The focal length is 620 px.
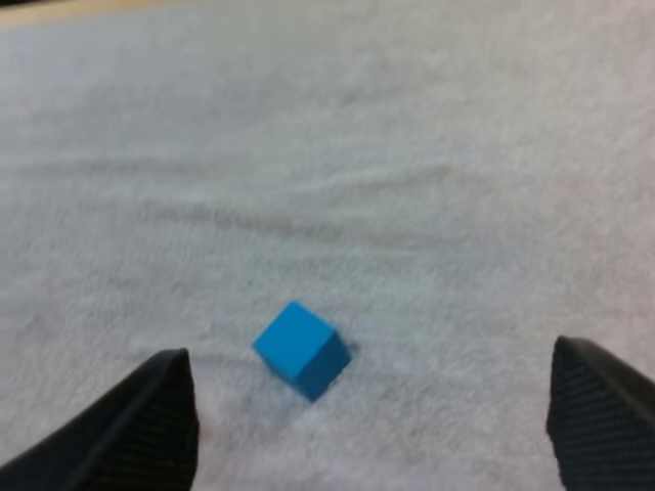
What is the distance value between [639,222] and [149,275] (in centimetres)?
33.9

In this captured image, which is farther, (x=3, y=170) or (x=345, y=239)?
(x=3, y=170)

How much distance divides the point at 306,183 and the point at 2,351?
10.14 inches

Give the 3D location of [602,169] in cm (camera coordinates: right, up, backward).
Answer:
(17.9, 5.8, -42.1)

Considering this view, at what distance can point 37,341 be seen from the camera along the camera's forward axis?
0.461m

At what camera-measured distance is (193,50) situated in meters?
0.614

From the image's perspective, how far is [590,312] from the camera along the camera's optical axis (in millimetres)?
367

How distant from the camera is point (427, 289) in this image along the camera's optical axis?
40.2cm

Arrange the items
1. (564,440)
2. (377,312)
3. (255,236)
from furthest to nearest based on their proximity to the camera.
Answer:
1. (255,236)
2. (377,312)
3. (564,440)

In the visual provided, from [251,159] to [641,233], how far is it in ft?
0.961

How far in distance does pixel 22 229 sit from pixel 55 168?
6.7cm

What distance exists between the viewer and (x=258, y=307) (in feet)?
1.404

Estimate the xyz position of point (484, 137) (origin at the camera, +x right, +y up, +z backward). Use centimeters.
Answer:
(11.1, 8.7, -46.2)

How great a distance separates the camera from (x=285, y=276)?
0.437m

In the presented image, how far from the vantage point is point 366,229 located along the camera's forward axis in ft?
1.448

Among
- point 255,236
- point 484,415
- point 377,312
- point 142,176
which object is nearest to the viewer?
point 484,415

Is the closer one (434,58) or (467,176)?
(467,176)

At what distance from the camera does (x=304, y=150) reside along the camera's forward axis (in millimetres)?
501

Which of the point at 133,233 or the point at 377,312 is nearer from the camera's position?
the point at 377,312

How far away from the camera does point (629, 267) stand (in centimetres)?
37.7

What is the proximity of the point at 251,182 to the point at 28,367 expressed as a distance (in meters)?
0.211

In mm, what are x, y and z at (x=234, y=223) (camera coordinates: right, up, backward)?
(-77, 24, -477)

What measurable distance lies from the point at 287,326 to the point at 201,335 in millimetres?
85
